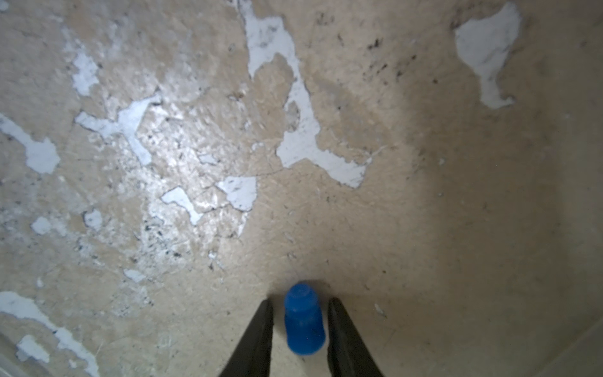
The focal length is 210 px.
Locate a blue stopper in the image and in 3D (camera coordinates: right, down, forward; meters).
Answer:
(304, 323), at (0.001, 0.048, 0.082)

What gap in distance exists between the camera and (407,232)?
88mm

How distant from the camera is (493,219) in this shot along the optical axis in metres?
0.087

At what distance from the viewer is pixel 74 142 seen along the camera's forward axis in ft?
0.254

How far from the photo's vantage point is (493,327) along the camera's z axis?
3.97 inches

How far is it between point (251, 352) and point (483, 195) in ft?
0.323

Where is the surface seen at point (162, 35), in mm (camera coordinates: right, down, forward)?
(-45, -46, 70)

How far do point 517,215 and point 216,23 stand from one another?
5.13 inches

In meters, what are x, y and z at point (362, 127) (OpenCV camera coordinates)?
(0.022, -0.020, 0.078)

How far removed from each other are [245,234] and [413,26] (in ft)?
0.298

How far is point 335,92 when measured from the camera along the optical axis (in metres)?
0.075

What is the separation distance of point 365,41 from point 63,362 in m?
0.187

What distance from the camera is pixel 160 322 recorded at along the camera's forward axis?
9.8cm

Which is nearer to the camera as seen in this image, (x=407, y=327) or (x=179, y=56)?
(x=179, y=56)

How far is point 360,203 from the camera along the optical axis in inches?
3.34

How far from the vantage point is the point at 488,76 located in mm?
74

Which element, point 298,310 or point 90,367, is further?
point 90,367
